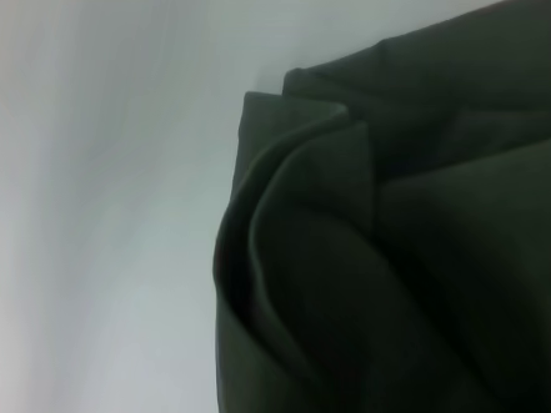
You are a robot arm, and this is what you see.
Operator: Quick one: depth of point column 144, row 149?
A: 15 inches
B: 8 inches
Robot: A
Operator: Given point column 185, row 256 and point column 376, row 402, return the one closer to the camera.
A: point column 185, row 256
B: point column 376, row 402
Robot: B
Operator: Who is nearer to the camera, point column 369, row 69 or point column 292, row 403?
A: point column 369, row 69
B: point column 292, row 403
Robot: B
